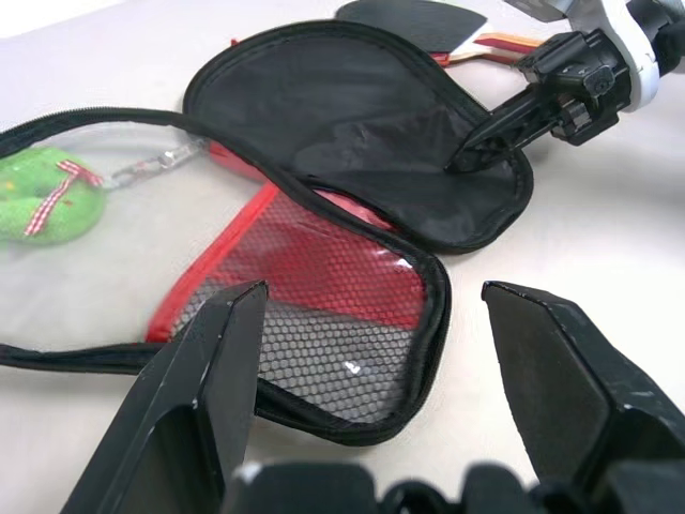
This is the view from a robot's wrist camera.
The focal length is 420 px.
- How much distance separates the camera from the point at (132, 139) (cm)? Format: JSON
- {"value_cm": 28.0}
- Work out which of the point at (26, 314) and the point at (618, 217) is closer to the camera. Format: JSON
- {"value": "point at (26, 314)"}
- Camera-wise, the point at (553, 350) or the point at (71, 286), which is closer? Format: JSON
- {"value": "point at (553, 350)"}
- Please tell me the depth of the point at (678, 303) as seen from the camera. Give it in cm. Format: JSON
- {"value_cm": 22.1}
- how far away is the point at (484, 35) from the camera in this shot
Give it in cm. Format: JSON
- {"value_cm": 40.6}
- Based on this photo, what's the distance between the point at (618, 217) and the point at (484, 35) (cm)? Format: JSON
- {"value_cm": 24.2}
